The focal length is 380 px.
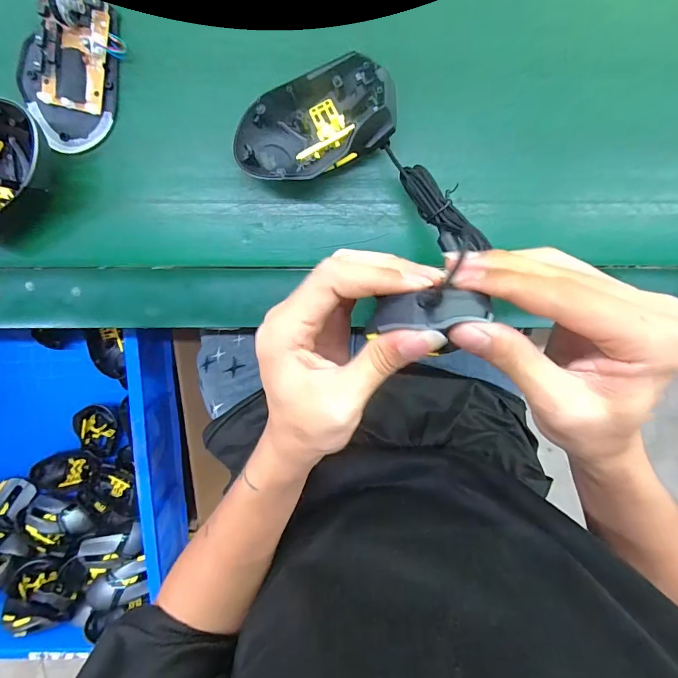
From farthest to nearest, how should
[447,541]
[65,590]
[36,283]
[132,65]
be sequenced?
[65,590], [36,283], [132,65], [447,541]

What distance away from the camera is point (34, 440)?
2.381ft

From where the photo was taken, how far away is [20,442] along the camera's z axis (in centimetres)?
72.2

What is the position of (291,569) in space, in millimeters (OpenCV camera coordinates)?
(-32, 154, 254)

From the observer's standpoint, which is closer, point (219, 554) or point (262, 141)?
point (219, 554)

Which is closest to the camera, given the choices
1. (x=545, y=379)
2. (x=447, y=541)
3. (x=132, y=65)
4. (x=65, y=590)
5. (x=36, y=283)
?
(x=545, y=379)

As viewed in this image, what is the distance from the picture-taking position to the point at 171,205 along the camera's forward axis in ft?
1.030

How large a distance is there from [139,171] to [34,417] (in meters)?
0.636

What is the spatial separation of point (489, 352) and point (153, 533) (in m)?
0.628

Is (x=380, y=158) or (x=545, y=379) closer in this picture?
(x=545, y=379)

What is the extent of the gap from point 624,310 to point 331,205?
223 mm

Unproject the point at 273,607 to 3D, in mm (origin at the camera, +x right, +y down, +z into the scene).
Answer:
(-41, 169, 239)

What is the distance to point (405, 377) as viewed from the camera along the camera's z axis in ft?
1.260

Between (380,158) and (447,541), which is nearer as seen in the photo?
(447,541)

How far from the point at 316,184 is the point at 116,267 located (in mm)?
185

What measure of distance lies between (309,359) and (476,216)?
21.4 cm

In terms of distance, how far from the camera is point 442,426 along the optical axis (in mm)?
357

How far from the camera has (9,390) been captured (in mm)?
677

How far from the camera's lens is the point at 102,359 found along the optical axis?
595 mm

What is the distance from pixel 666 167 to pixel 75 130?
1.656 ft

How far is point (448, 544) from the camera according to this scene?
24.0cm

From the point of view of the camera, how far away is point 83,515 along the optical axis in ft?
2.263

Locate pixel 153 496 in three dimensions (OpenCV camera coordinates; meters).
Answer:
(-0.296, 0.253, 0.607)
